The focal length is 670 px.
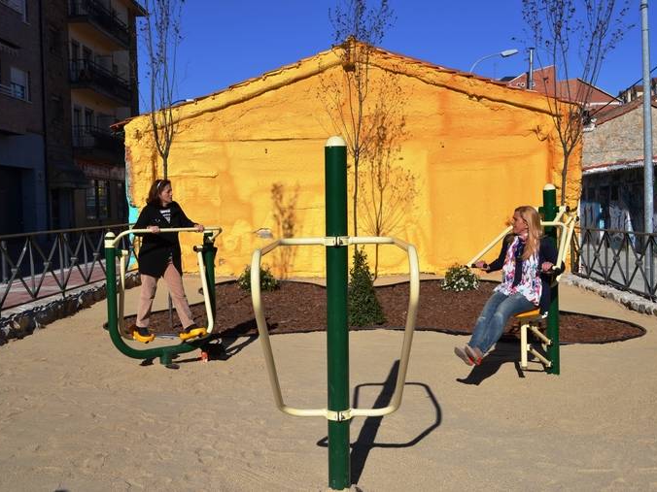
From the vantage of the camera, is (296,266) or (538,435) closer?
(538,435)

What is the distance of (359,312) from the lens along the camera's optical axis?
794 cm

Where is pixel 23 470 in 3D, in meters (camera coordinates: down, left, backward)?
(1.22, 1.66, -3.62)

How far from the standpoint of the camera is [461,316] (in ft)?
27.3

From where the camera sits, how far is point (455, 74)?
12111mm

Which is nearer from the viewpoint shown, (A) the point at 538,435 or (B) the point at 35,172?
(A) the point at 538,435

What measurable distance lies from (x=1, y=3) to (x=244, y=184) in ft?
51.3

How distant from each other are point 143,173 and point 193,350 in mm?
6621

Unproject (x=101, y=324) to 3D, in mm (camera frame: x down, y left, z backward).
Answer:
(965, 2782, -8175)

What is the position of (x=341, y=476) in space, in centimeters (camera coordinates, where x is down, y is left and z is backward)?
(107, -6, -310)

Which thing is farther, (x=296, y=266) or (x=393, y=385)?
(x=296, y=266)

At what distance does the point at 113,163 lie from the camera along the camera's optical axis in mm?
33703

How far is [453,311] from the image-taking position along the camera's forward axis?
8692 millimetres

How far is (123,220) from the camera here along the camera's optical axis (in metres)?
38.3

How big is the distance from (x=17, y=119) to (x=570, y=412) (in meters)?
23.2

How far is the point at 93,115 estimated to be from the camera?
108 feet

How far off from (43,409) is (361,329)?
376 centimetres

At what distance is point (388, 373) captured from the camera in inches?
224

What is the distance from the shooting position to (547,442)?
404 centimetres

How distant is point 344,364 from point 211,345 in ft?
11.7

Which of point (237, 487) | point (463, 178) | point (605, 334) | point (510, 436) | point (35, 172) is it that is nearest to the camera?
point (237, 487)

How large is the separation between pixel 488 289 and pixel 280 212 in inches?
167

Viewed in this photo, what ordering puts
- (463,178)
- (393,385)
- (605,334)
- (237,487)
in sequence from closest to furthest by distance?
(237,487), (393,385), (605,334), (463,178)
